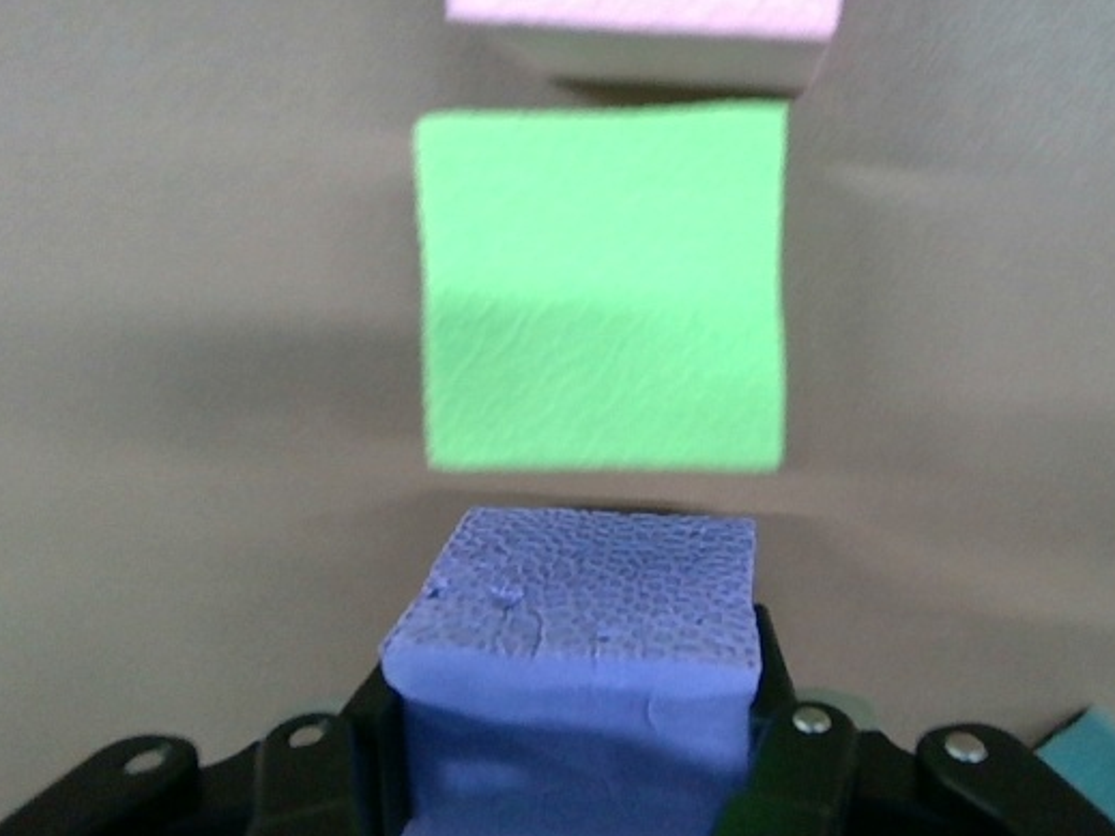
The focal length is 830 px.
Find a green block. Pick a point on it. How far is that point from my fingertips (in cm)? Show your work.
Where the fingertips would meet: pixel (590, 641), depth ≈ 16.4 cm
Green block: pixel (600, 243), depth ≈ 13.5 cm
Forward = object depth - fingertip depth = 13.5 - 16.4 = -2.9 cm
Right of the fingertips ≈ 0.3 cm
Down from the fingertips ≈ -7.5 cm
Distance = √(forward² + right² + down²) = √((-2.9)² + 0.3² + (-7.5)²) = 8.0 cm
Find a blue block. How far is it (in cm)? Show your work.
Position in the image: (570, 662)
Edges: (389, 679), (757, 679)
Apparent size = 757 - 389 = 368 px
Actual size ≈ 5.5 cm
Depth = focal length · actual size / apparent size = 830 · 5.5 / 368 = 12.4 cm
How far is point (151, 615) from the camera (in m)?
0.225
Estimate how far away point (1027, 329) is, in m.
0.186
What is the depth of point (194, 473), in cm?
21.6
